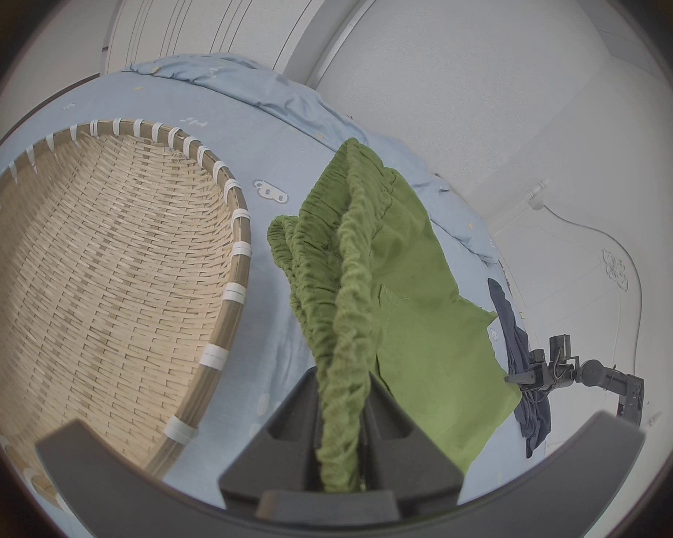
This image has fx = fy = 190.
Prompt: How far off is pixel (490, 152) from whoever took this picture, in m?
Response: around 1.111 metres

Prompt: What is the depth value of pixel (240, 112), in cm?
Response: around 32.6 centimetres

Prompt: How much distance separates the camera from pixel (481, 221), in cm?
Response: around 75.5 centimetres

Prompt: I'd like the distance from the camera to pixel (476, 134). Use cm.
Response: around 104.2 centimetres

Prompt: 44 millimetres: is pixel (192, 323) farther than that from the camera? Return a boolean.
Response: true

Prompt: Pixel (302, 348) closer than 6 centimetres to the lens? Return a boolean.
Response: false

